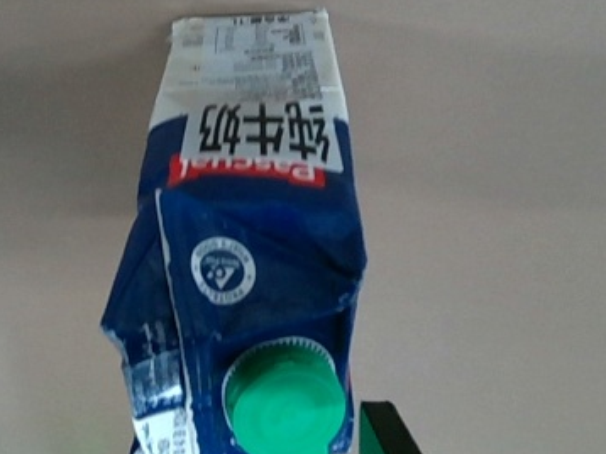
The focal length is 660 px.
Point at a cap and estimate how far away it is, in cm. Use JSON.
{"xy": [283, 392], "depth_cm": 16.3}
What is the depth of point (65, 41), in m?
0.329
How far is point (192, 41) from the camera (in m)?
0.296
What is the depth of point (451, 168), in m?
0.354
